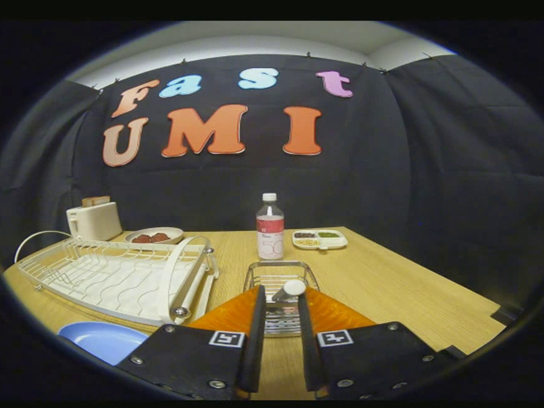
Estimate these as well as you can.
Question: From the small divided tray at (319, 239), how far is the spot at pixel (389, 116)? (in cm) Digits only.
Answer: 74.6

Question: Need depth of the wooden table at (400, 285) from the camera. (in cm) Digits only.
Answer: 30.8

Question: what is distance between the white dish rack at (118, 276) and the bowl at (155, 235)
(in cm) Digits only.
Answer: 28.2

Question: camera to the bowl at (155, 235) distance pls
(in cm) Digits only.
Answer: 57.4

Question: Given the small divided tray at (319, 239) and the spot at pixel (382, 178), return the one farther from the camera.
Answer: spot at pixel (382, 178)

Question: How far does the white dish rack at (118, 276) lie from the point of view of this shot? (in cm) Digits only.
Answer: 30.3

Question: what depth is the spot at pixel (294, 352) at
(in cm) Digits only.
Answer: 17.0

